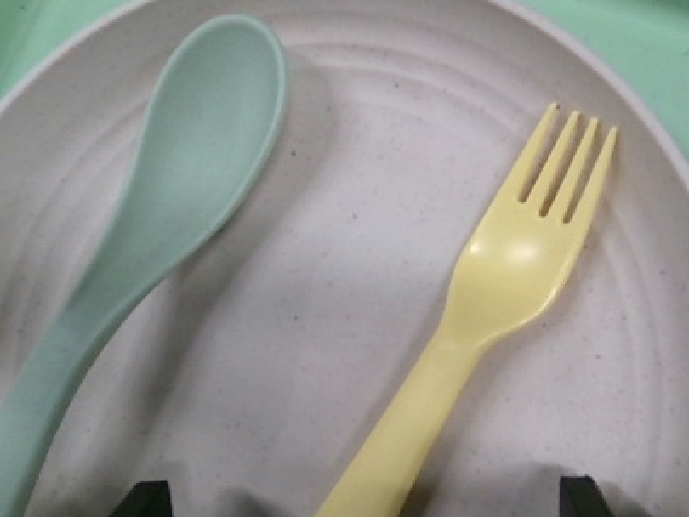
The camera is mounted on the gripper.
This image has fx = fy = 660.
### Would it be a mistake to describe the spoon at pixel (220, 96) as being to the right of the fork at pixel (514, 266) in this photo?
Yes

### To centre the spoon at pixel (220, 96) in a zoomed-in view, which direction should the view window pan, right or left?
Left

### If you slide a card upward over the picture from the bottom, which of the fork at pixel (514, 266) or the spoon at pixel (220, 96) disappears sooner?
The fork

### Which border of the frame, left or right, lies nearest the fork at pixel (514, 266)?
Right

